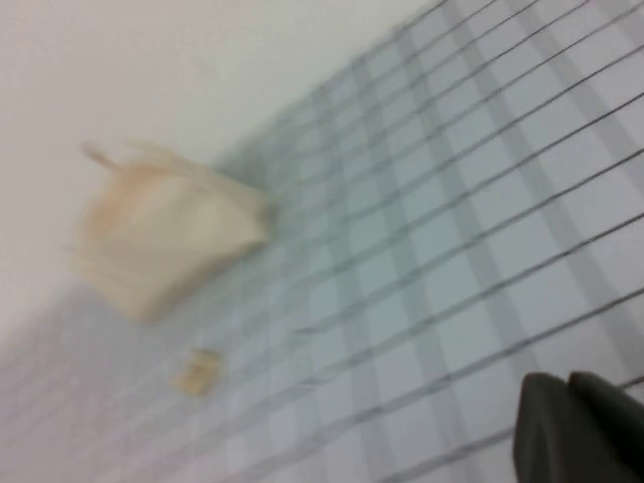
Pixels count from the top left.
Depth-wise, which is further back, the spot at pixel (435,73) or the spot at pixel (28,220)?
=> spot at pixel (28,220)
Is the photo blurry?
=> Yes, it is blurry.
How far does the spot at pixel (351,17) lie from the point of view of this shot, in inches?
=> 23.8
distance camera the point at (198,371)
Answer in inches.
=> 19.7
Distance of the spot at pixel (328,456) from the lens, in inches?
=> 14.8
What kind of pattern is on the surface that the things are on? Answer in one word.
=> Grid
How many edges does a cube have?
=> 12 edges
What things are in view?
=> A beige object, a small yellowish object, and a dark gripper part
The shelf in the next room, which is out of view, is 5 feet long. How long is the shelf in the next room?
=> 5 feet
